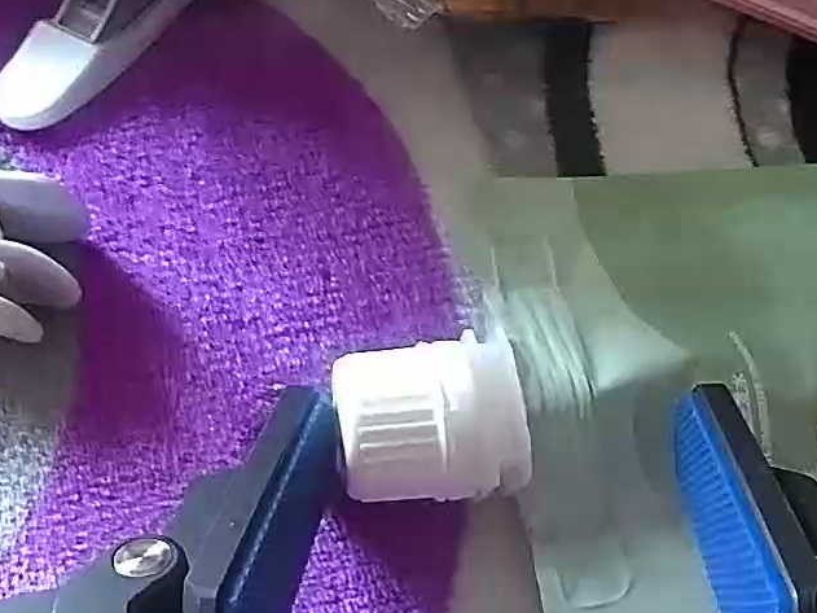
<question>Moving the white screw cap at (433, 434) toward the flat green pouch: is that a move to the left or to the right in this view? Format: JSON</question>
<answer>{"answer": "right"}</answer>
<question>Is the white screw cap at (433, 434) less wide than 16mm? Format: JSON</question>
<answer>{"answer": false}</answer>
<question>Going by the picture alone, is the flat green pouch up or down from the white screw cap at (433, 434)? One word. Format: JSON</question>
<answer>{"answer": "up"}</answer>
